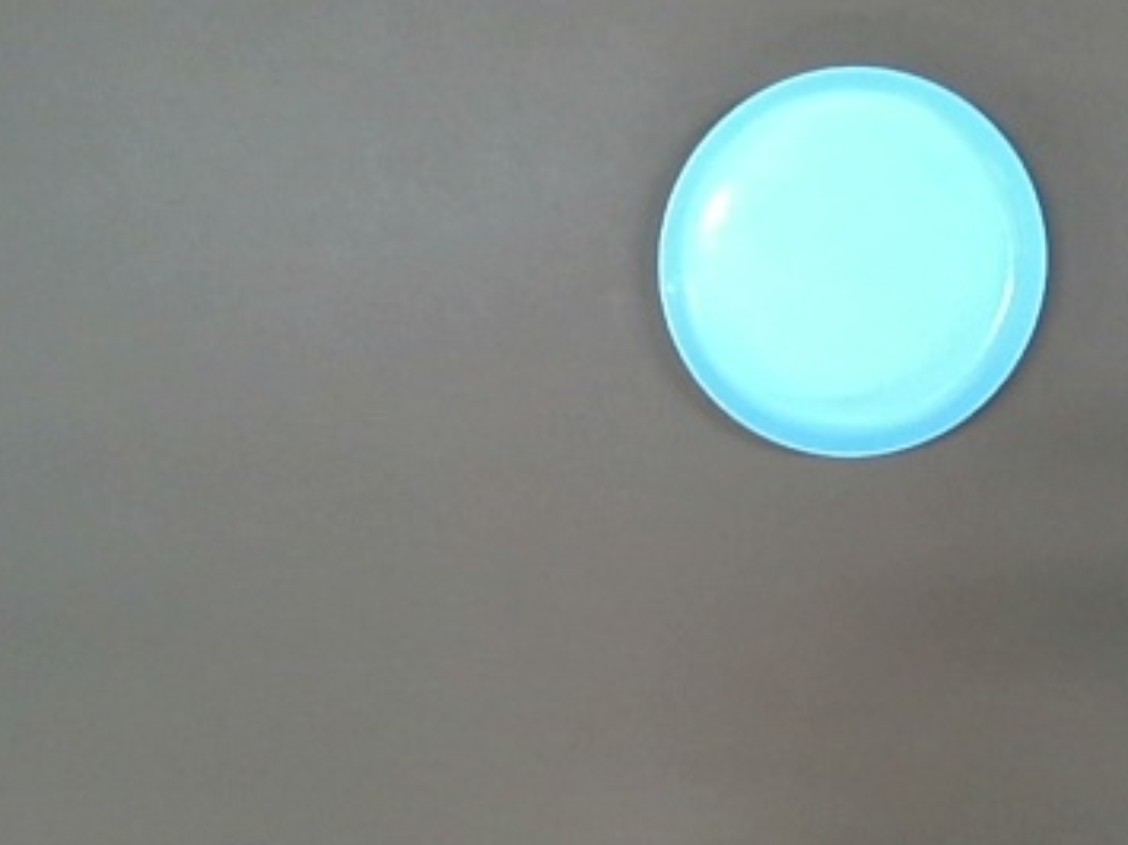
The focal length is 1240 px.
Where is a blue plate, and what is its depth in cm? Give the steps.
Position in the image: (856, 249)
Edges: (659, 262), (1046, 262)
Apparent span = 1046 − 659 = 387 px
True span ≈ 18.6 cm
Depth = focal length × true span / apparent span = 1240 × 18.6 / 387 = 59.6 cm
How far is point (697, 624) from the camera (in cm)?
64.3
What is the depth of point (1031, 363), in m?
0.61
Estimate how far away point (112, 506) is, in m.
0.66
